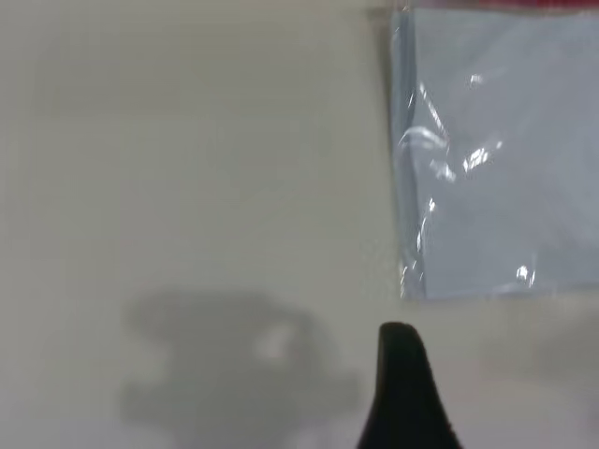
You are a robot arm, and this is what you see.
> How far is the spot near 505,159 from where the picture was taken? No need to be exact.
That's 45 centimeters.
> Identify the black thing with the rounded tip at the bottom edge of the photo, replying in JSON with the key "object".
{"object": "gripper finger"}
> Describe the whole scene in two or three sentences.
A pale, plain surface fills most of the view, with a soft shadow at the lower left. A flat grey item with shiny, clear plastic over it lies at the upper right, with a strip of red along the top edge of the photo. A dark gripper finger reaches in from the bottom.
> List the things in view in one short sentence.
A grey item with a shiny clear plastic wrapping, a bit of something red, a black gripper finger and a pale surface are in view.
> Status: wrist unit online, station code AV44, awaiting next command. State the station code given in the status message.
The station code is AV44.
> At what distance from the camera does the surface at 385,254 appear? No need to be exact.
That's 43 centimeters.
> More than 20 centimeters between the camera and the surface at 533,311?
yes
